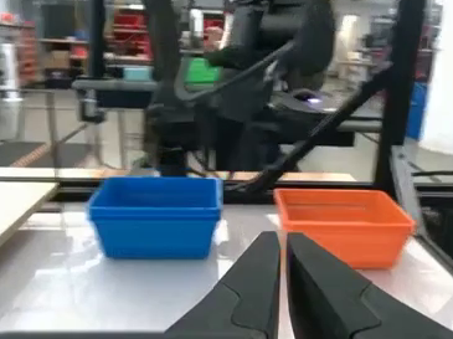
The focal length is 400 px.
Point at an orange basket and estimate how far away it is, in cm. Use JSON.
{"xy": [351, 237], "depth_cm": 46.3}
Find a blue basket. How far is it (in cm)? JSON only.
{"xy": [153, 212], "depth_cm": 44.4}
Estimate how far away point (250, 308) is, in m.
0.064
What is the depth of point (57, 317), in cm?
37.4
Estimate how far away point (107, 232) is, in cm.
45.5
